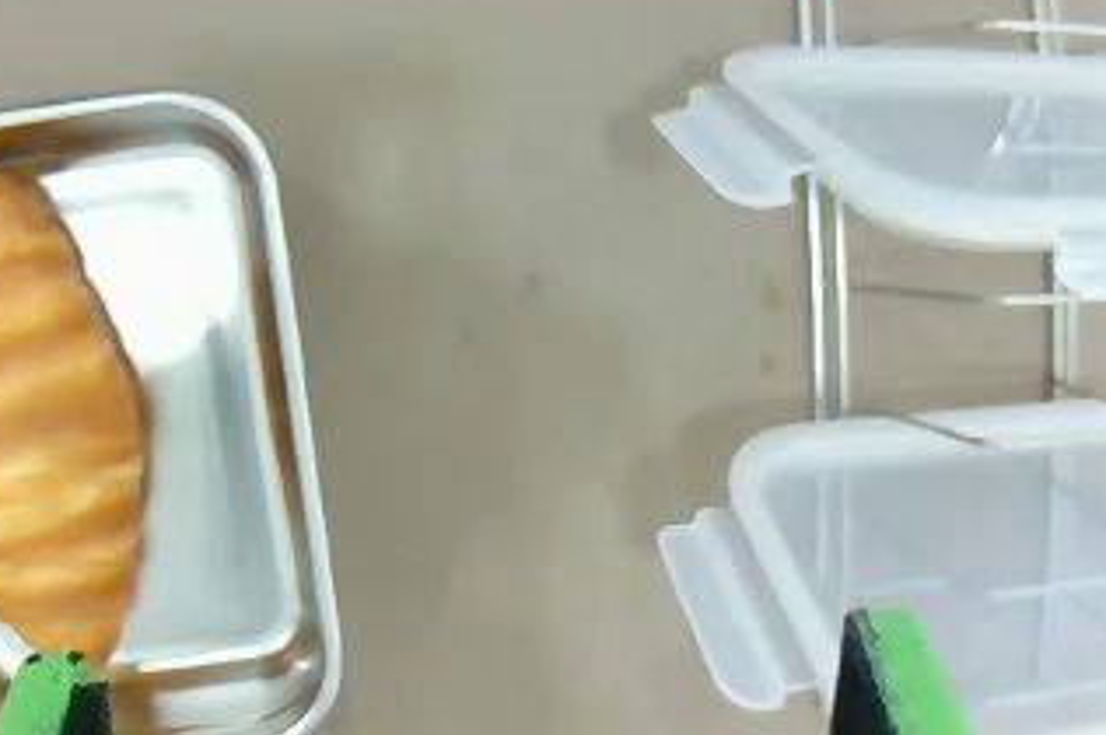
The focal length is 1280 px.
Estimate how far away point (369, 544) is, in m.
0.397
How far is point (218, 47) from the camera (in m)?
0.372
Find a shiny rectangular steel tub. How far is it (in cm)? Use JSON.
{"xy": [159, 176], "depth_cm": 37.5}
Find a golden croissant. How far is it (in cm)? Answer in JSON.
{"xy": [19, 428], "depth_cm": 33.2}
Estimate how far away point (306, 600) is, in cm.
39.5
